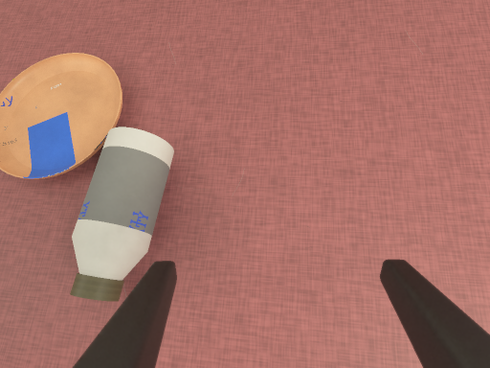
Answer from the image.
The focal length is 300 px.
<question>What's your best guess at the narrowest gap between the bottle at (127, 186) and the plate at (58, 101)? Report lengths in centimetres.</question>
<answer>1.9 cm</answer>
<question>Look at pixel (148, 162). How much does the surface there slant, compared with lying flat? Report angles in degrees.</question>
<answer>51°</answer>
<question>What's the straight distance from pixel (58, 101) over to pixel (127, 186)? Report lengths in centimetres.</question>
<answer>15.9 cm</answer>
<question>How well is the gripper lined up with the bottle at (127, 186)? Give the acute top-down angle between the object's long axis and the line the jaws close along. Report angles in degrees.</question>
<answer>80°</answer>
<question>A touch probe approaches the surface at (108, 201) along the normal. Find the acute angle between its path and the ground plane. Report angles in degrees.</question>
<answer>79°</answer>
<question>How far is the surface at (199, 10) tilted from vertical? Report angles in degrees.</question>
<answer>90°</answer>
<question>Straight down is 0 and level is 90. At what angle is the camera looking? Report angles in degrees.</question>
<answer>22°</answer>
